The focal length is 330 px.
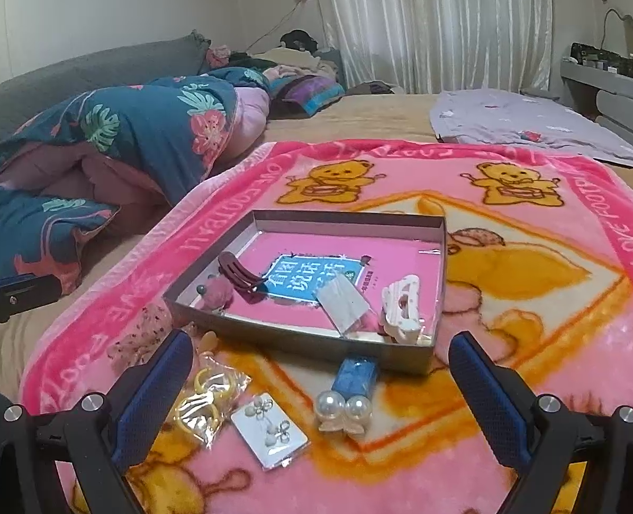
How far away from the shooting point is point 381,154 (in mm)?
733

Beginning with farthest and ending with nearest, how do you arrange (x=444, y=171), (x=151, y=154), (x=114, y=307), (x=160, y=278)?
(x=444, y=171), (x=151, y=154), (x=160, y=278), (x=114, y=307)

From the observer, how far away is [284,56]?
212.8 centimetres

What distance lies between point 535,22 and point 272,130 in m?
2.483

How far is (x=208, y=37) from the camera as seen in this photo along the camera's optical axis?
201.3cm

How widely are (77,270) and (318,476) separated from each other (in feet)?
1.855

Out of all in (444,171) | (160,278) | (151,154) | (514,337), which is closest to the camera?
(514,337)

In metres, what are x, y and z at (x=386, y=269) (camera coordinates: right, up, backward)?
(0.085, -0.016, -0.390)

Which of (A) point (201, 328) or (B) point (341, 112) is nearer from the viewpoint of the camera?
(A) point (201, 328)

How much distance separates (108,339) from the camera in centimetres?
35.2

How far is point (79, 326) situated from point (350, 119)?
1.102 m

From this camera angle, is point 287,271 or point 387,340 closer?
point 387,340

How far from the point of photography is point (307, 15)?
2264mm

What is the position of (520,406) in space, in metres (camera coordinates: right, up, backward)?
(0.054, -0.040, -0.067)

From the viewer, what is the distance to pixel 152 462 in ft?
0.698

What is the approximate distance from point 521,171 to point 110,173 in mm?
891

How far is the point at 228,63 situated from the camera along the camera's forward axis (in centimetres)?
185.8

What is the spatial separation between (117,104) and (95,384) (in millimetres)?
514

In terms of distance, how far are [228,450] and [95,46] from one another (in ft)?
6.584

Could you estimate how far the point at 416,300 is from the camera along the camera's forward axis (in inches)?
11.80

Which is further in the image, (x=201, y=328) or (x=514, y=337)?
(x=201, y=328)

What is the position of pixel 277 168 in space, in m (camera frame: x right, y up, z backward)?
(-0.093, 0.208, -0.748)

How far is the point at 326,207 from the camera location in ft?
1.836
